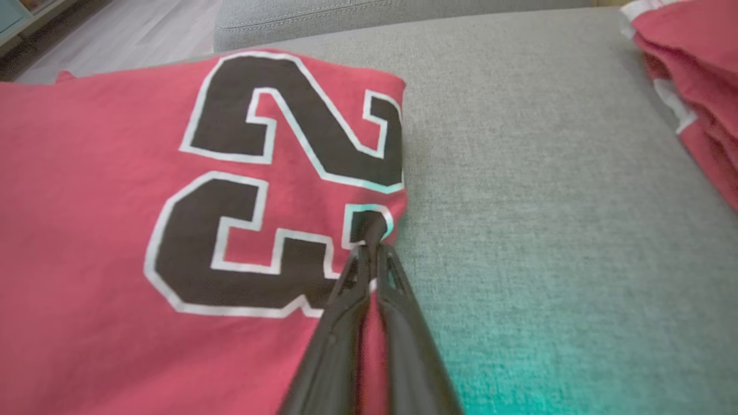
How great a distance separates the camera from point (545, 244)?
0.331 ft

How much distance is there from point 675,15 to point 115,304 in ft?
0.863

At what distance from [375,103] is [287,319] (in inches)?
3.34

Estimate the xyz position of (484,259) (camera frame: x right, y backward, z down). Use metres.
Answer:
(0.041, -0.101, 0.010)

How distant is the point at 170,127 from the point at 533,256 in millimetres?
136

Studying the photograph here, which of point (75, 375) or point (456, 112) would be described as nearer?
point (75, 375)

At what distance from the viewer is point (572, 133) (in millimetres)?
126

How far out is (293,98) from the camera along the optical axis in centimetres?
10.2

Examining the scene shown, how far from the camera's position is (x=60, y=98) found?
11.0 centimetres

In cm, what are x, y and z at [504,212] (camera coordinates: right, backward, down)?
(5.2, -10.9, -0.7)

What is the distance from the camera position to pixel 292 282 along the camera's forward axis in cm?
9.1

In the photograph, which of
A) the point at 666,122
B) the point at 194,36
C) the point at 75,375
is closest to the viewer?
the point at 75,375

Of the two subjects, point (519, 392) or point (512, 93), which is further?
point (512, 93)

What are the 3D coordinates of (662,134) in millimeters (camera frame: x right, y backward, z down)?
(131, -121, -43)

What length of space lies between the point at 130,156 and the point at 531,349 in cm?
14.6

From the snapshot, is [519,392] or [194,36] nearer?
[519,392]

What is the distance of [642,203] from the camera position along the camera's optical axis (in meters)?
0.104

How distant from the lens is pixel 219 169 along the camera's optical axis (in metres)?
0.093

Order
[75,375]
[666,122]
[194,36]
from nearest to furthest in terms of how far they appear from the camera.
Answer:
1. [75,375]
2. [666,122]
3. [194,36]

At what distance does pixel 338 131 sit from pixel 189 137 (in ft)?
0.169

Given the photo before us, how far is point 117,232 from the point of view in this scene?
3.40 inches

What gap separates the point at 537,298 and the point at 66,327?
14.4 centimetres

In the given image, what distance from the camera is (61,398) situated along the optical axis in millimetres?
76
